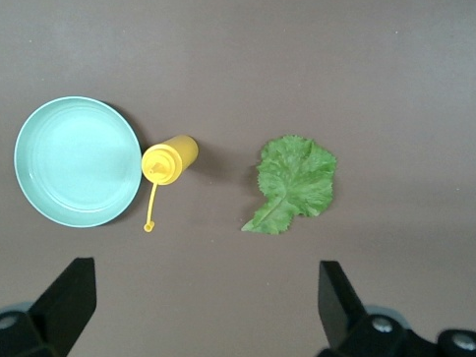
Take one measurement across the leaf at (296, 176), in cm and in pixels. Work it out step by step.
Physical span: about 14.2 cm
Edges: (282, 231), (306, 138)
Span in pixels = sqrt((306 - 282)^2 + (231 - 138)^2) = 96 px
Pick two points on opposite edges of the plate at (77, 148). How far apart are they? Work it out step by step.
Physical span: about 19.7 cm
Edges: (77, 96), (77, 226)
Span in pixels = 226 - 96 = 130 px
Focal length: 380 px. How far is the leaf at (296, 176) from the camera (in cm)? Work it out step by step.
Depth = focal length * physical span / span in pixels = 380 * 14.2 / 96 = 56.2 cm
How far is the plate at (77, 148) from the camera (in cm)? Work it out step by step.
Depth = focal length * physical span / span in pixels = 380 * 19.7 / 130 = 57.6 cm
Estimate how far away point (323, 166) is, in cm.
55.0
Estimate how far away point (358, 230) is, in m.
0.567
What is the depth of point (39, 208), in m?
0.575
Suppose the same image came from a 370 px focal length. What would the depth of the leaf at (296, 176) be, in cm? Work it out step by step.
Depth = focal length * physical span / span in pixels = 370 * 14.2 / 96 = 54.7 cm
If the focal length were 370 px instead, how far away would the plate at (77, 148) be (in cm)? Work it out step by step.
Depth = focal length * physical span / span in pixels = 370 * 19.7 / 130 = 56.1 cm
